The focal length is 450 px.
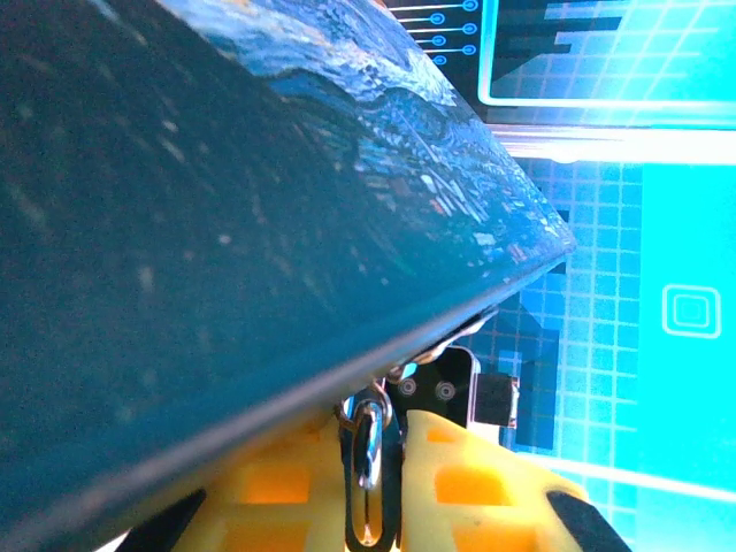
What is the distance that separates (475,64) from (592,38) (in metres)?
0.146

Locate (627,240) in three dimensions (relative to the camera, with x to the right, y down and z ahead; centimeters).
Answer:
(40.2, -5.3, 68.9)

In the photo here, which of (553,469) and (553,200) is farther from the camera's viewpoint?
(553,200)

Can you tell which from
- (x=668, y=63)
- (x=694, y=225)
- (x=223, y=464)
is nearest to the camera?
(x=223, y=464)

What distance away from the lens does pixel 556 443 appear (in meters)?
0.642

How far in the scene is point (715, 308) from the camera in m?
0.641

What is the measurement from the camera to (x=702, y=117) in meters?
0.650

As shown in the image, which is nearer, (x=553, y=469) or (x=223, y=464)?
(x=223, y=464)

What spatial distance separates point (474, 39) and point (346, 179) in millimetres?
593

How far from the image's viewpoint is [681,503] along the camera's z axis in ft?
1.951

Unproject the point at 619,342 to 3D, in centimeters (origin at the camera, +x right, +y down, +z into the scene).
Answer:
(37.2, 9.9, 65.8)

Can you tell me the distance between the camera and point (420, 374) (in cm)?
21.3

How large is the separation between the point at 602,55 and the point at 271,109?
0.641 metres

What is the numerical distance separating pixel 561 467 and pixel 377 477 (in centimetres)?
66.9

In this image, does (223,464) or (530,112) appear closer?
(223,464)

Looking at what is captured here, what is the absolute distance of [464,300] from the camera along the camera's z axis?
81 millimetres

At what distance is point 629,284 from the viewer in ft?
2.209

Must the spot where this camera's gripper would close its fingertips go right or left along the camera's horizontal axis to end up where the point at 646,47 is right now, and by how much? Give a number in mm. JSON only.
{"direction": "right", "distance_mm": 341}

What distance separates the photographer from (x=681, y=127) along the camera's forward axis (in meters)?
0.675

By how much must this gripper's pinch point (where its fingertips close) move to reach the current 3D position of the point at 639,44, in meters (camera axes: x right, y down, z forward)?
(0.330, -0.316, 0.446)

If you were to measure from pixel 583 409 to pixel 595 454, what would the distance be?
62mm

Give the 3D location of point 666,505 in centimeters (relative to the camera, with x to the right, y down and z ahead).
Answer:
(40.3, 31.0, 59.7)

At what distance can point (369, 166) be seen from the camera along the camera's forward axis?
0.266 ft

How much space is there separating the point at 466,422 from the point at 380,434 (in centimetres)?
13.8

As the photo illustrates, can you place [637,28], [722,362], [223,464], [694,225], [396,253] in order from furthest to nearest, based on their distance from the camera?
[694,225] → [722,362] → [637,28] → [396,253] → [223,464]

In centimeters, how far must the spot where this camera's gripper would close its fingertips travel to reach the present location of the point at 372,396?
1.7

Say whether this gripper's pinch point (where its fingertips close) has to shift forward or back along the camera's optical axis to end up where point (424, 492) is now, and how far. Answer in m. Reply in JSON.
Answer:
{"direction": "back", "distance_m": 0.030}
